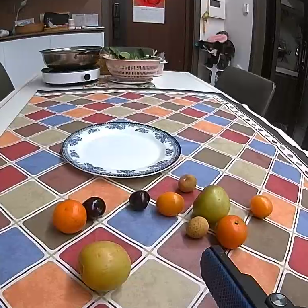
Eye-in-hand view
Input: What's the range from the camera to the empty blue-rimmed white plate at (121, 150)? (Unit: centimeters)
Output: It's roughly 45.8 centimeters from the lens.
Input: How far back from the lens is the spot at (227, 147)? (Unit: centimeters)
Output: It's about 52.8 centimeters away.
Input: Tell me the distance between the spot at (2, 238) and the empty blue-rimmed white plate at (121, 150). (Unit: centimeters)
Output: It's about 26.9 centimeters.
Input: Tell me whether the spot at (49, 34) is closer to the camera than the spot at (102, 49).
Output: Nope
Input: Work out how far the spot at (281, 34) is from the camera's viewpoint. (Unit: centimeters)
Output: Looks like 225.8 centimeters.
